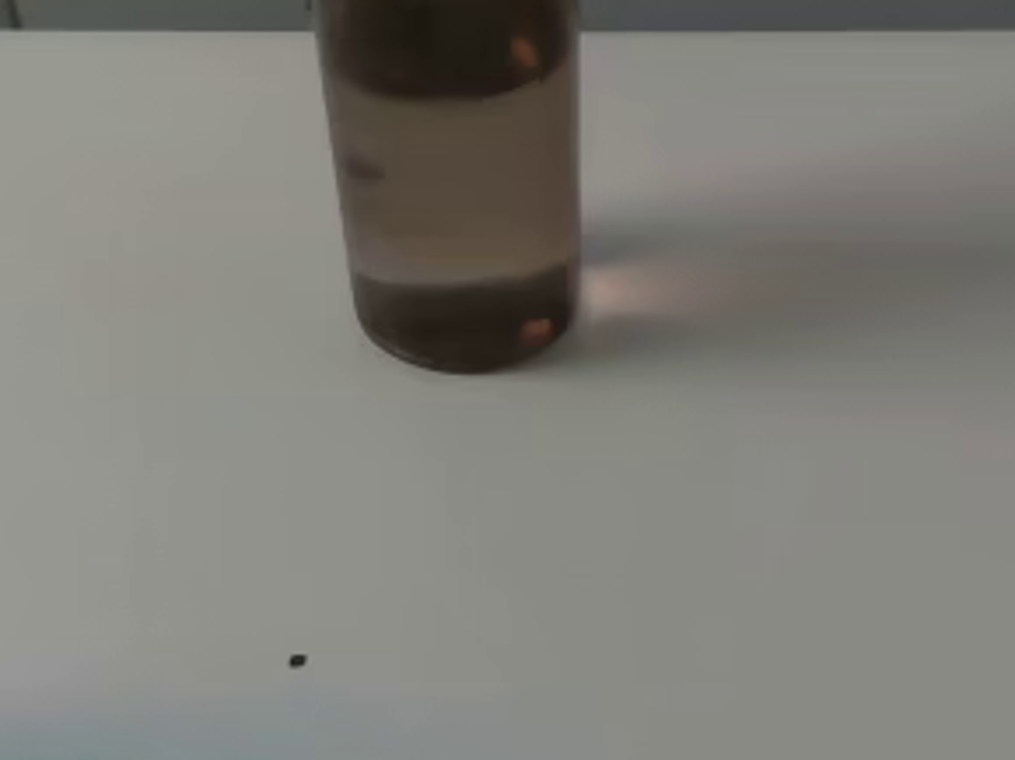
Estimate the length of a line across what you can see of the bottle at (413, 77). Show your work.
Physical span ≈ 6.1 cm
Opposite edges: (326, 79), (575, 76)
Apparent span = √((575 - 326)² + (79 - 76)²) = 249 px
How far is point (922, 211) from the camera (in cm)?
59.9
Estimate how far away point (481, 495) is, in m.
0.521
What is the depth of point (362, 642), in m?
0.488
